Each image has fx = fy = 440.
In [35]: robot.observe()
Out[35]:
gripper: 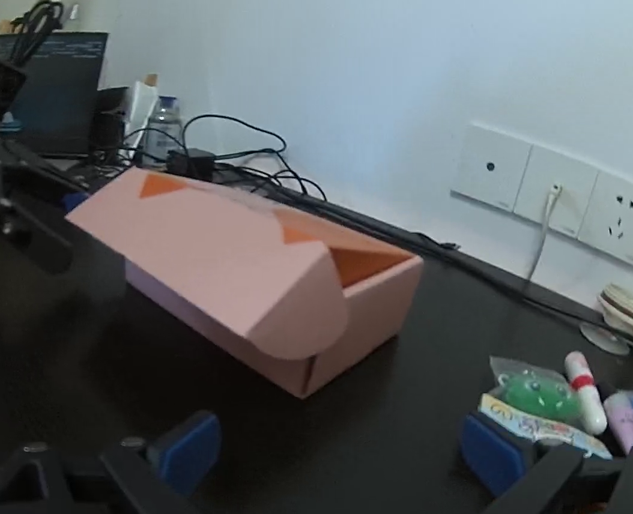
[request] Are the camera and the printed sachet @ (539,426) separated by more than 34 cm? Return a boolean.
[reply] false
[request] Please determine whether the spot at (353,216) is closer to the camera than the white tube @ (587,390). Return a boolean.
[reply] false
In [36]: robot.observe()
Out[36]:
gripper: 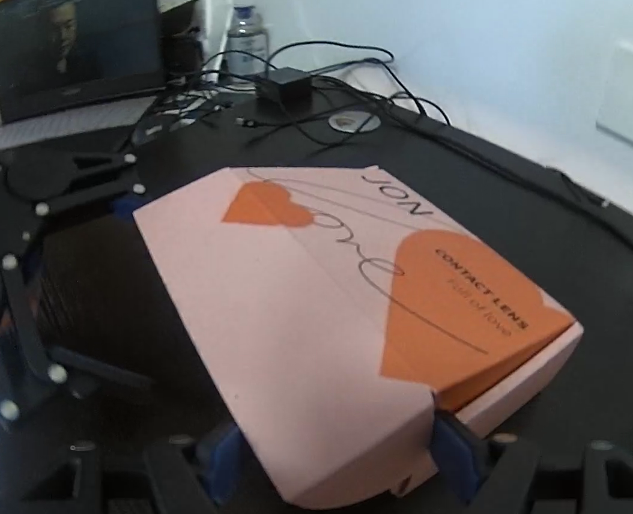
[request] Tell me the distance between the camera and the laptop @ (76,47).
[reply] 61.3 cm
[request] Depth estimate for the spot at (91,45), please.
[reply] 61.5 cm
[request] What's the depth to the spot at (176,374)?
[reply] 24.9 cm
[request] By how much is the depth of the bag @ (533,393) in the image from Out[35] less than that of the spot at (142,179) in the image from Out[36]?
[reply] 20.0 cm
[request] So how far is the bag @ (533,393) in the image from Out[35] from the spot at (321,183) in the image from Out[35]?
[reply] 48.6 cm
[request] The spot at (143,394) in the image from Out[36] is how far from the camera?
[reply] 18.3 cm
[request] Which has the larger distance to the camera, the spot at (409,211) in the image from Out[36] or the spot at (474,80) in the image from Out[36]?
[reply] the spot at (474,80) in the image from Out[36]
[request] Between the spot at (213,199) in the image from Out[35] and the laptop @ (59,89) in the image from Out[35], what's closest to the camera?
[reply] the spot at (213,199) in the image from Out[35]
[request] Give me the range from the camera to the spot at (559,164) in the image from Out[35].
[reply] 45.7 cm
